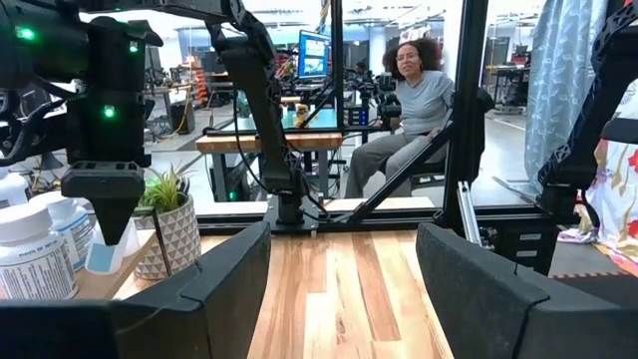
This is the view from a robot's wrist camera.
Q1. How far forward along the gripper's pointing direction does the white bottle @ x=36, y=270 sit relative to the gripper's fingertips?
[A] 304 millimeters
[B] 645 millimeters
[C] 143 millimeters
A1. [C] 143 millimeters

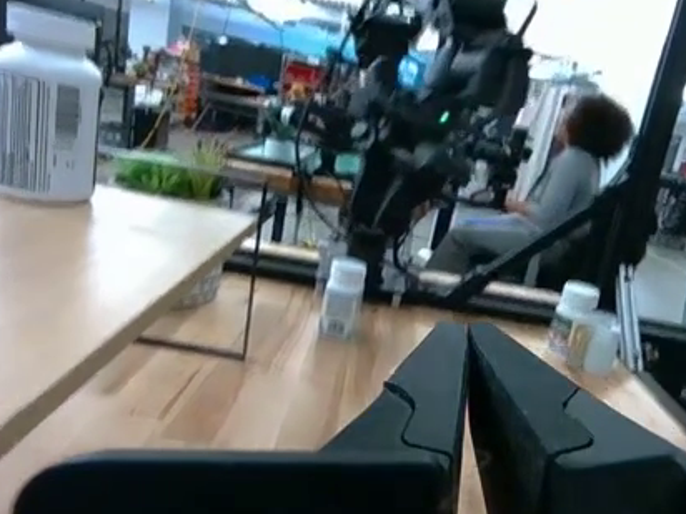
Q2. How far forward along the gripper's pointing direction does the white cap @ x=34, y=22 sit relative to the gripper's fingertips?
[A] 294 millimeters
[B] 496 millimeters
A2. [A] 294 millimeters

